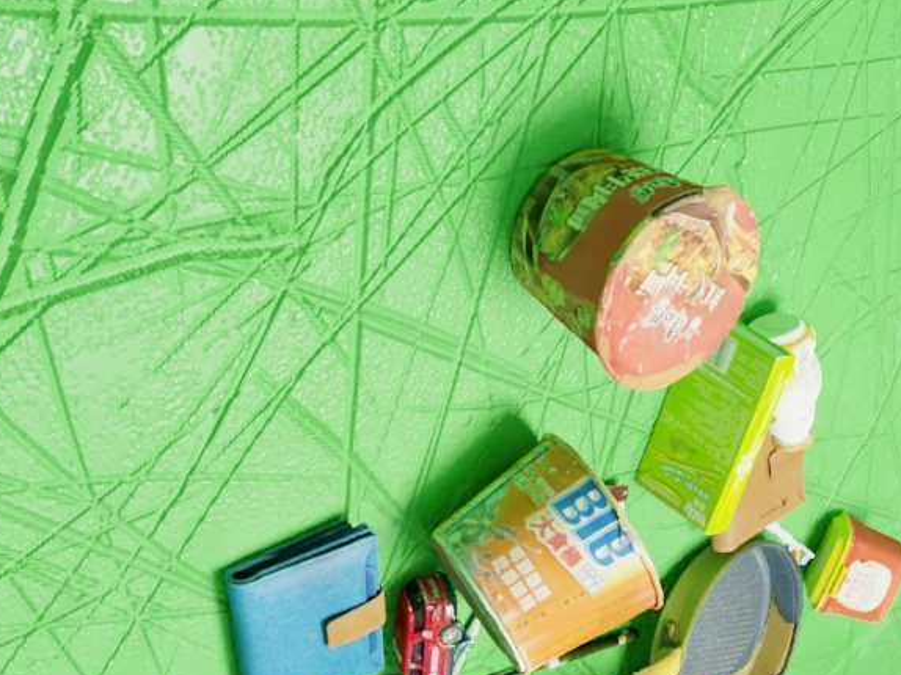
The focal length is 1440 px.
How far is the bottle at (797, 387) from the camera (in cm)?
115.8
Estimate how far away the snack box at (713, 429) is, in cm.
111.7
